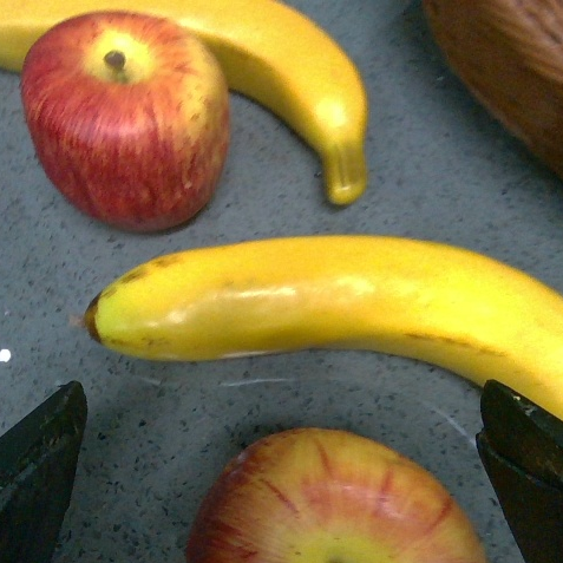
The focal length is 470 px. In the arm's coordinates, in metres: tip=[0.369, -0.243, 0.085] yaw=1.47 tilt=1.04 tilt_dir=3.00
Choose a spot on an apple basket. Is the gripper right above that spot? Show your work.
Apple basket: at (534, 58)
Where the gripper would land: (239, 449)
Error right in the image ≈ 0.103 m
Error up in the image ≈ 0.133 m
Image right, in the arm's axes = (cos(yaw), sin(yaw)) = (cos(1.47), sin(1.47)) = (0.101, 0.995)
Image up, in the arm's axes = (-sin(yaw), cos(yaw)) = (-0.995, 0.101)
Move = error right × image right + error up × image up = 0.103 × (0.101, 0.995) + 0.133 × (-0.995, 0.101) = (-0.122, 0.116) m
New position = tip + move = (0.369, -0.243) + (-0.122, 0.116) = (0.247, -0.127) m
Length of the move = √((-0.122)² + 0.116²) = 0.168 m
Lined up (within 0.02 m)? 0.168 ≥ 0.02, so no
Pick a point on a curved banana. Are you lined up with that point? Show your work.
Curved banana: at (279, 59)
Where the gripper would land: (239, 449)
Error right in the image ≈ 0.011 m
Error up in the image ≈ 0.151 m
Image right, in the arm's axes = (cos(yaw), sin(yaw)) = (cos(1.47), sin(1.47)) = (0.101, 0.995)
Image up, in the arm's axes = (-sin(yaw), cos(yaw)) = (-0.995, 0.101)
Move = error right × image right + error up × image up = 0.011 × (0.101, 0.995) + 0.151 × (-0.995, 0.101) = (-0.149, 0.026) m
New position = tip + move = (0.369, -0.243) + (-0.149, 0.026) = (0.220, -0.217) m
Length of the move = √((-0.149)² + 0.026²) = 0.151 m
Lined up (within 0.02 m)? 0.151 ≥ 0.02, so no
